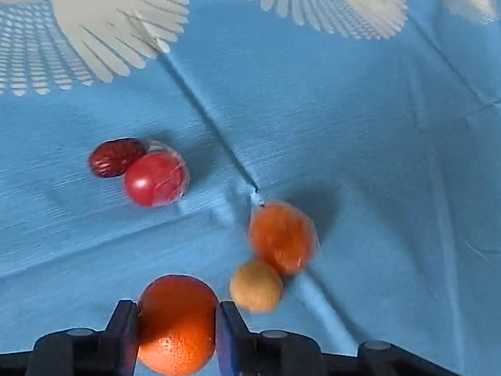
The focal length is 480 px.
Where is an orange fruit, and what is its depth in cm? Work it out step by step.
Position in the image: (177, 308)
Opposite edges: (177, 274), (177, 375)
Apparent span = 375 - 274 = 101 px
Actual span ~ 3.1 cm
Depth = focal length * actual span / apparent span = 480 * 3.1 / 101 = 14.7 cm
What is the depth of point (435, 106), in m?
0.38
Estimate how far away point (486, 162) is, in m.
0.35
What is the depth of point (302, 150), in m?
0.31
